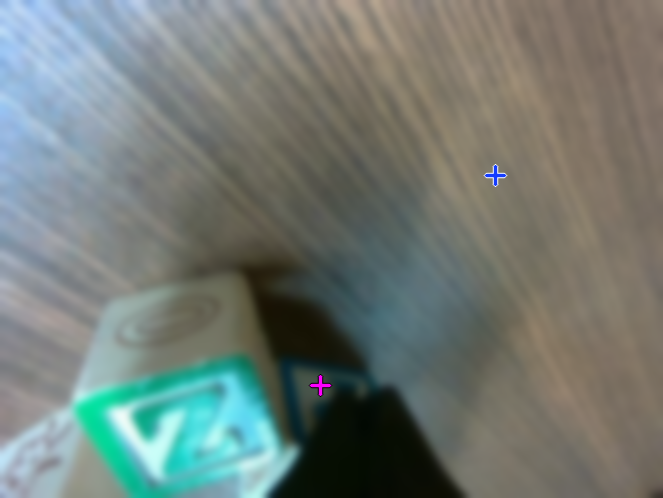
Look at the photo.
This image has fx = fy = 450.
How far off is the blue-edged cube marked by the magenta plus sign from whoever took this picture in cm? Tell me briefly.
Estimated at 11.4 cm.
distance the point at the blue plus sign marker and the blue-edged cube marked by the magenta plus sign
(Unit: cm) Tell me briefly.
approx 6.8 cm
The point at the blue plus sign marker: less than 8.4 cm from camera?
no
